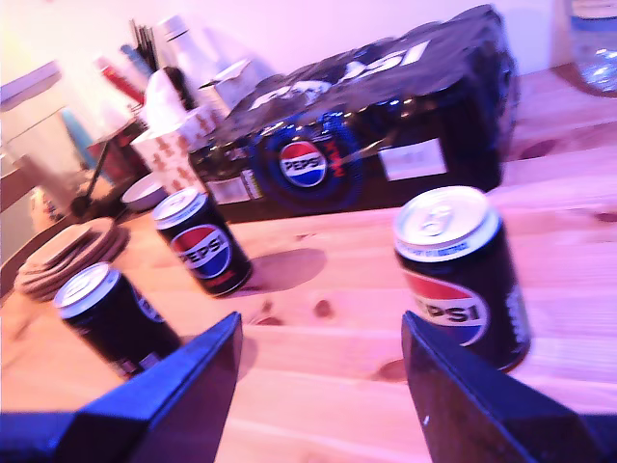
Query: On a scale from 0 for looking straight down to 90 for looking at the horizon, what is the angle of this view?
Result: 60°
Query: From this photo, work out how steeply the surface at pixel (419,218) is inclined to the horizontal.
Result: 3°
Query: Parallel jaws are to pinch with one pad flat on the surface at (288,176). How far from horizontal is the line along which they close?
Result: 7°
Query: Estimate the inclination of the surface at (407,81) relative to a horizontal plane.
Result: 0°
